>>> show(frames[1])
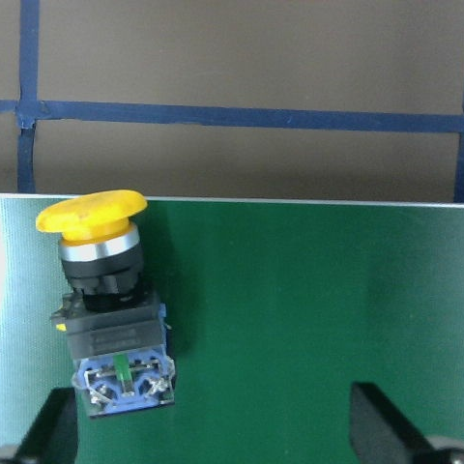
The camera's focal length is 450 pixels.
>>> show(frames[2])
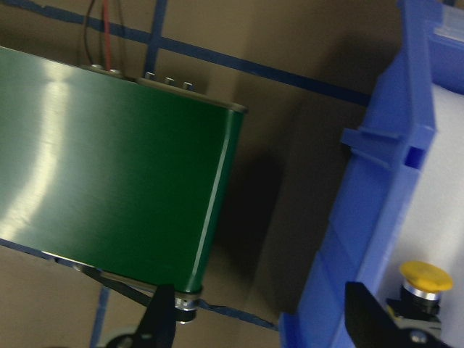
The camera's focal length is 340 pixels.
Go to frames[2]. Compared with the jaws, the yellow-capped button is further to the right in the image.
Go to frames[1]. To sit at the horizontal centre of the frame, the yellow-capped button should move right.
